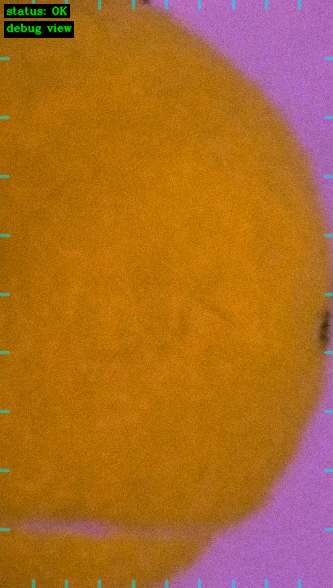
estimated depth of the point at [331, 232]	24.7 centimeters.
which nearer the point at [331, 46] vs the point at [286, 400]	The point at [286, 400].
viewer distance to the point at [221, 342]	6.4 centimeters.
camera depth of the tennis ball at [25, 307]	5.8 centimeters.
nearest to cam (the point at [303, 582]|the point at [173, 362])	The point at [173, 362].
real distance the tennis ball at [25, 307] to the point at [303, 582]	22.7 centimeters.
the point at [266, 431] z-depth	7.1 centimeters.
